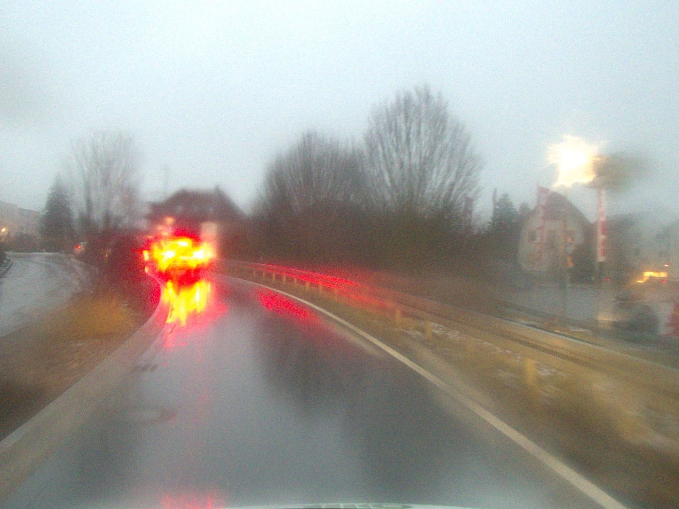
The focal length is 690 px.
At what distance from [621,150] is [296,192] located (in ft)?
89.1

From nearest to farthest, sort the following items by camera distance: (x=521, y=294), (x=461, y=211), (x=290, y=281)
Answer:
(x=461, y=211) → (x=290, y=281) → (x=521, y=294)

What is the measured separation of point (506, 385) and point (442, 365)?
4.09ft

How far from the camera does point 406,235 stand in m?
23.2

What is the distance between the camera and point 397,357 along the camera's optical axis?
33.0 ft

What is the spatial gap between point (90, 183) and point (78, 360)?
6118 mm

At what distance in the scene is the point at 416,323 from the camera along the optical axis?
1395cm

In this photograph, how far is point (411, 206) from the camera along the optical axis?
2317 centimetres

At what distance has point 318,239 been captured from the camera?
115 feet

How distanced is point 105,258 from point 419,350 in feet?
21.7

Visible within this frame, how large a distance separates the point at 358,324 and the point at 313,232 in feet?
72.3

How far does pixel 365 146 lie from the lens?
24.3 metres

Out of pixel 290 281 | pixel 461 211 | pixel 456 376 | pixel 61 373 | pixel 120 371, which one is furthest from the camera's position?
pixel 290 281

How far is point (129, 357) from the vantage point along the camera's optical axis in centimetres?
877

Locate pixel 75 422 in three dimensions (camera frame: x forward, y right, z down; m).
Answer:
(5.89, -2.29, 1.39)

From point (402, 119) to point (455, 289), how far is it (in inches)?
673

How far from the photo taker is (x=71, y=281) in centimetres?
1337

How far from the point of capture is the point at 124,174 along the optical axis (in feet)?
44.8

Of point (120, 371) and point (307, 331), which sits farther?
point (307, 331)

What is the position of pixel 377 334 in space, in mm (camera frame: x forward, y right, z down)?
(12148, 678, 1351)

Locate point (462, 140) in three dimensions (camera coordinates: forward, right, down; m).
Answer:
(22.75, 4.07, -3.60)

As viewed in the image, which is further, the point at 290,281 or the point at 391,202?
the point at 290,281

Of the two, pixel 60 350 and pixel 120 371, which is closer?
pixel 120 371
